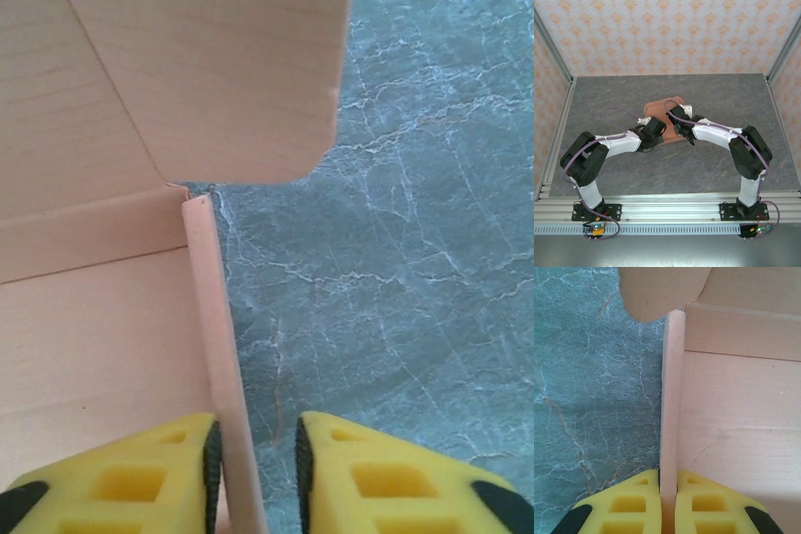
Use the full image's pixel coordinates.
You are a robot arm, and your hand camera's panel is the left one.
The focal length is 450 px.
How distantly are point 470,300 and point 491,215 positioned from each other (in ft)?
0.113

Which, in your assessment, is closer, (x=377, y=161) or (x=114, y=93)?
(x=114, y=93)

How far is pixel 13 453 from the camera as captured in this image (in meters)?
0.143

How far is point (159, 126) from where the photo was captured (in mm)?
80

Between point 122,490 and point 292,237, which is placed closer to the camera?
point 122,490

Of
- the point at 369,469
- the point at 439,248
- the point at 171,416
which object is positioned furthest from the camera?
the point at 439,248

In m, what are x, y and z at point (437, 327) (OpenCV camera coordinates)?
(0.061, 0.022, 0.164)

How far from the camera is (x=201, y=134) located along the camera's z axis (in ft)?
0.263

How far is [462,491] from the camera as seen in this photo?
61 mm

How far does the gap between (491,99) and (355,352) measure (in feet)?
0.385

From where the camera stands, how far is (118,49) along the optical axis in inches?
2.47

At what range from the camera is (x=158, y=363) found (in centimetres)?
14.9

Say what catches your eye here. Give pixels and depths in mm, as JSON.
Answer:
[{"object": "box", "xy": [34, 324], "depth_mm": 150}]

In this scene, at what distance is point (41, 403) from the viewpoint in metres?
0.146

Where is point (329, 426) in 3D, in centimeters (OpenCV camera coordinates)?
(1.1, 2.9, 8.2)

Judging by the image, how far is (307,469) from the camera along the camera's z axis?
78 mm

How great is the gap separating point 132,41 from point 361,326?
0.125 metres

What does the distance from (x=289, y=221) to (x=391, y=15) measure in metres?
0.100
